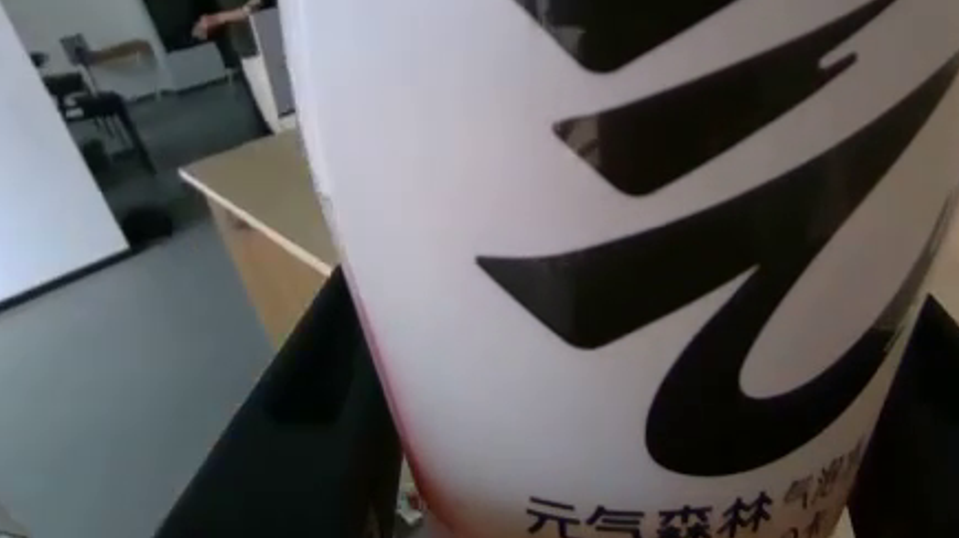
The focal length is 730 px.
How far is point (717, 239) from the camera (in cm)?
5.8
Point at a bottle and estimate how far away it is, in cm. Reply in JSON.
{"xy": [651, 40], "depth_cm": 5.0}
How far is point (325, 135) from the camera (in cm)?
6.3
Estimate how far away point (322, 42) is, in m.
0.058
